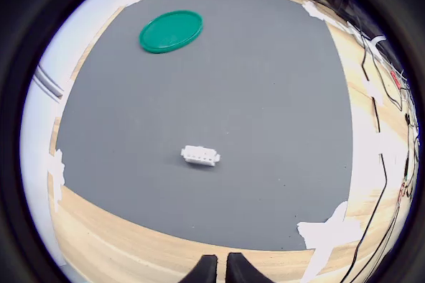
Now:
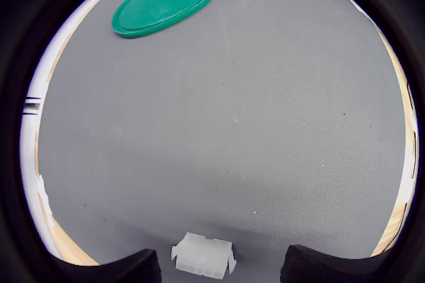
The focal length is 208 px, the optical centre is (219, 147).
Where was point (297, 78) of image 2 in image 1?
[243, 71]
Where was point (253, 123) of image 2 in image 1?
[220, 92]
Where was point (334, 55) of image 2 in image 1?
[268, 57]
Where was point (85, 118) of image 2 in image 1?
[120, 96]
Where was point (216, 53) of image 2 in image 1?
[201, 63]
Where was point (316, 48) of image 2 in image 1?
[256, 55]
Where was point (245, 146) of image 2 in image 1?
[216, 103]
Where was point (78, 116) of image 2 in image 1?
[113, 95]
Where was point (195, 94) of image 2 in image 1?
[191, 81]
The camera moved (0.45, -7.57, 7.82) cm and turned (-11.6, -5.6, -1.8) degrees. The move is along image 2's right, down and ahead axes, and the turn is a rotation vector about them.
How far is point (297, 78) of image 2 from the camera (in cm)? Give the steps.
In image 1: (243, 71)
Lens distortion: too large to triangulate
Depth by eye ≈ 9.0 cm
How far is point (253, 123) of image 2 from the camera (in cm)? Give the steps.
In image 1: (220, 92)
Lens distortion: small
Corrected for the turn = (220, 92) rotated by (11.6, 5.6, 1.8) degrees = (244, 44)
Disparity in y = 44 - 123 = -79 px
Pixels from centre = 44 - 147 = -103 px
Depth = (focal length · move down - pixels from centre · move ahead) / disparity = (208 · (-7.57) - (-103) · 7.82) / (-79) = (-1574.56 - (-805.46)) / (-79) = -769.1 / (-79) = 9.7 cm
